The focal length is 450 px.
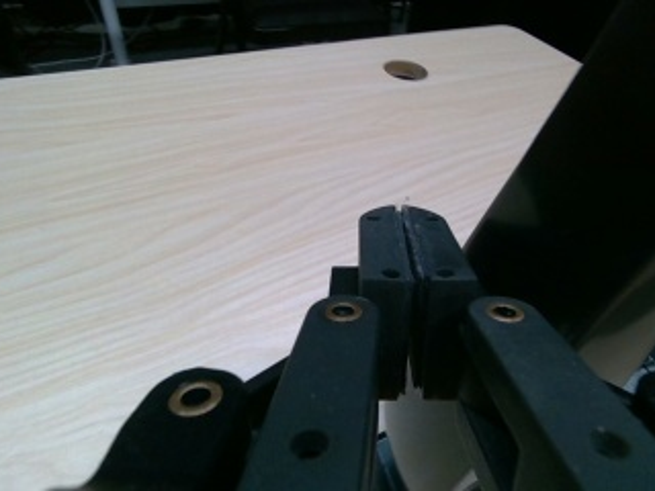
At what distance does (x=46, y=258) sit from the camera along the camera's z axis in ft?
0.889

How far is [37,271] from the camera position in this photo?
0.265 meters

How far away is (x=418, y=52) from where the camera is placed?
52.2 cm

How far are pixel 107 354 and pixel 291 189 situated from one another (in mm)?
161

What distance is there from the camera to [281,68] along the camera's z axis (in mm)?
460

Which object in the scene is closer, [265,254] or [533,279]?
[533,279]

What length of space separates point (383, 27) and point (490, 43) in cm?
69.7

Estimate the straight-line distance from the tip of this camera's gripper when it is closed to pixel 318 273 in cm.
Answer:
16.9

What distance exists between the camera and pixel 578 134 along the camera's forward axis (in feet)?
0.251

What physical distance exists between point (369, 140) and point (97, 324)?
0.248 meters

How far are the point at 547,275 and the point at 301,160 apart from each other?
285 millimetres

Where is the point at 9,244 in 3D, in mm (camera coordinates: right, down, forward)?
(-185, -1, 276)

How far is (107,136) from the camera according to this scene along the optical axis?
357 millimetres

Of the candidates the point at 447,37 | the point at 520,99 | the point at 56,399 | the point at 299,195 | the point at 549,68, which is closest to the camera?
the point at 56,399

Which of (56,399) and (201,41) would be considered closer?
(56,399)

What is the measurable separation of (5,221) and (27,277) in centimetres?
5.2

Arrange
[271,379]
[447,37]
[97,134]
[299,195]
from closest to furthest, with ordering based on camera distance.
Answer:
1. [271,379]
2. [299,195]
3. [97,134]
4. [447,37]

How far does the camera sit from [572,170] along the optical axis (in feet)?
0.258

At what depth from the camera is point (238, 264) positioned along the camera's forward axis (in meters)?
0.277

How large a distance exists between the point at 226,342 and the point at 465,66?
0.431 meters

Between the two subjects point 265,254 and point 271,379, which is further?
point 265,254

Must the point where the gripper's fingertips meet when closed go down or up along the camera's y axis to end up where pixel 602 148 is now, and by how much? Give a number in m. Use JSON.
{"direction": "up", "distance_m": 0.019}

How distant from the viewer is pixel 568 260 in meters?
0.083

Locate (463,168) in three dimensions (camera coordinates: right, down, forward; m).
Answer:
(0.115, -0.065, 0.365)

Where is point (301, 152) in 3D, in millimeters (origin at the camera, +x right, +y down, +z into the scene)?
(-20, -75, 362)

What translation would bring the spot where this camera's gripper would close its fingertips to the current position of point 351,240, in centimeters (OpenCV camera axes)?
(-0.4, -0.5, 18.8)

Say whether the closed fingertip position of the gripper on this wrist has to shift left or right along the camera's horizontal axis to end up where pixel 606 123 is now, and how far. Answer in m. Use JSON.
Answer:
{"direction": "right", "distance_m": 0.028}
